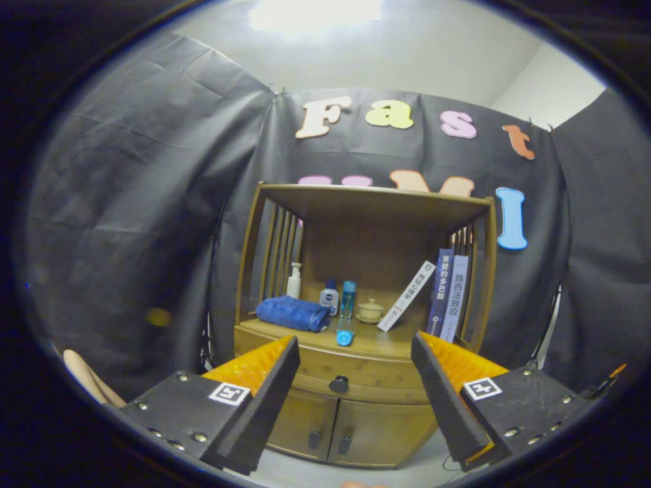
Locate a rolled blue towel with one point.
<292, 314>
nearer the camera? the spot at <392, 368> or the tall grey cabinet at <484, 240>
I'd need a view that shows the tall grey cabinet, and this one doesn't.
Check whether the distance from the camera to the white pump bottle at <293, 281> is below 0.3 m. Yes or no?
no
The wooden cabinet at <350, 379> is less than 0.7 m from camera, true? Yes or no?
yes
